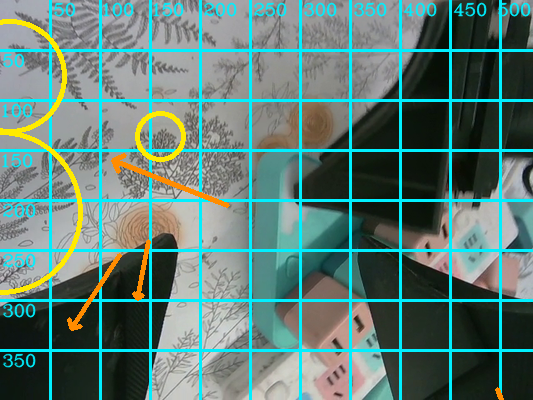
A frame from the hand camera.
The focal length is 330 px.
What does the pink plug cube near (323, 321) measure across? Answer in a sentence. The estimated width of the pink plug cube near (323, 321) is 4.8 centimeters.
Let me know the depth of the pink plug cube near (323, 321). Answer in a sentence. The depth at the pink plug cube near (323, 321) is 18.4 centimeters.
